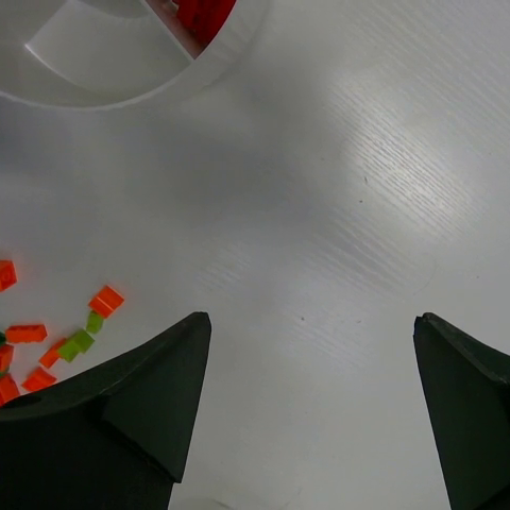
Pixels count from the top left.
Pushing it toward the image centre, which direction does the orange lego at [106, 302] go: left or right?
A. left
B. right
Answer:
B
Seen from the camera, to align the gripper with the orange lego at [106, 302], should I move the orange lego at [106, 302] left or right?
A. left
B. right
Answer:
B
